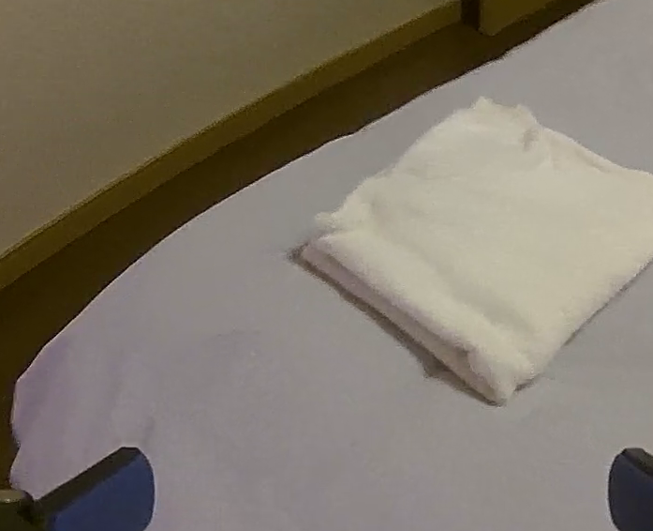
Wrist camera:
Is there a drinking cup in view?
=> No, there is no drinking cup in view.
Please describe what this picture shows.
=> A folded, fluffy white cloth lies on a pale, fabric-covered surface beside a wall, with two blue-and-black gripper tips visible at the lower corners.
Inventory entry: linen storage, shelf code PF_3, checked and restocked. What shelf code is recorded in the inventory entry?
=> PF_3
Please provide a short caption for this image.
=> Folded white cloth on a pale surface
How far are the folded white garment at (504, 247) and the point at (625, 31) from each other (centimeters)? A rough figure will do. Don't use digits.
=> forty-seven centimetres
